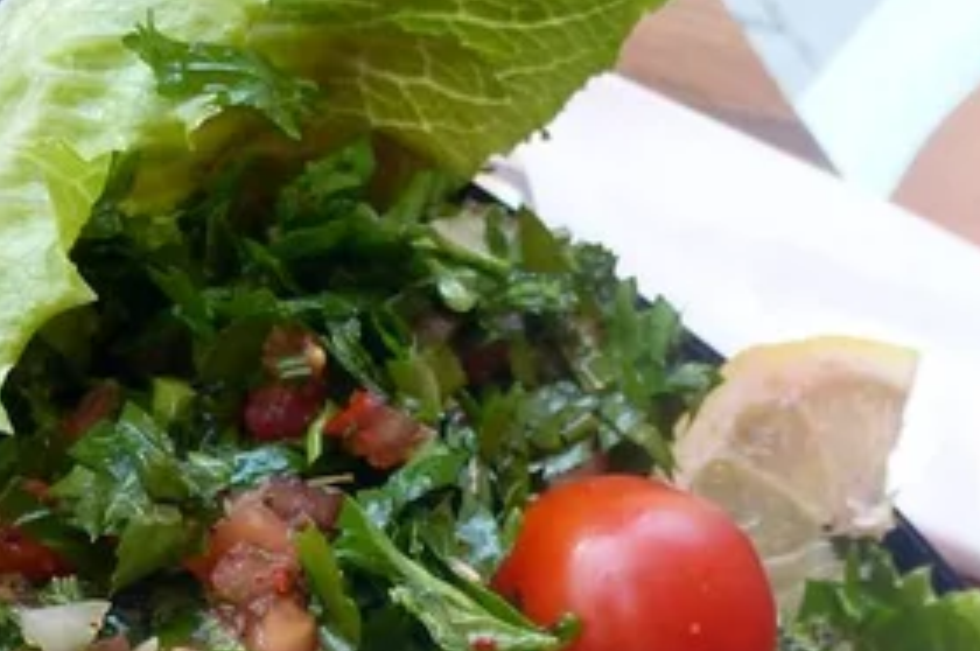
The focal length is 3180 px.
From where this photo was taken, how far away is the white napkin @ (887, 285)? 50.0 cm
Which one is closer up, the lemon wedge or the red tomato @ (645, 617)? the red tomato
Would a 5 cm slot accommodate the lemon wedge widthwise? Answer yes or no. yes
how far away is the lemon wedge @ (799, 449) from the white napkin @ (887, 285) 13.7 cm
